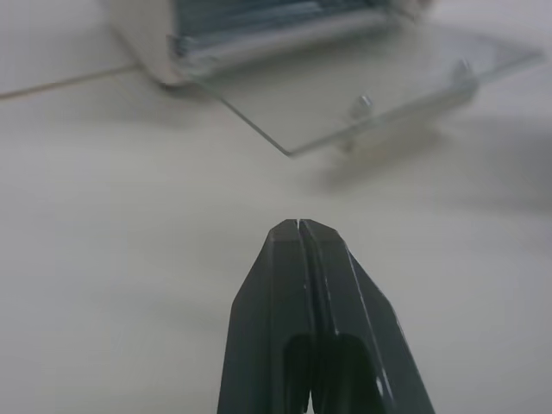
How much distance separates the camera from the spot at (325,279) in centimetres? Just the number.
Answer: 6.6
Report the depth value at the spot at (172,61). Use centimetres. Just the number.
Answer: 24.3
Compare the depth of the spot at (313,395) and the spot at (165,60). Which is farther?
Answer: spot at (165,60)
